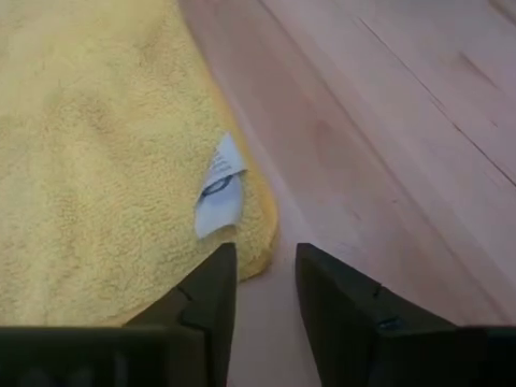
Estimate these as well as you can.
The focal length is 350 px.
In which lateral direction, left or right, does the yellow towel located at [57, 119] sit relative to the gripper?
Left
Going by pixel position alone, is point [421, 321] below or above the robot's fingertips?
Below
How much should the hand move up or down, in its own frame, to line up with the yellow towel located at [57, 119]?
Up by 3.3 cm
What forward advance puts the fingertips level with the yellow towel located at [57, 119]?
6.0 cm
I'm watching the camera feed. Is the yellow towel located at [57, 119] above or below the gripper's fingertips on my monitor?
Above
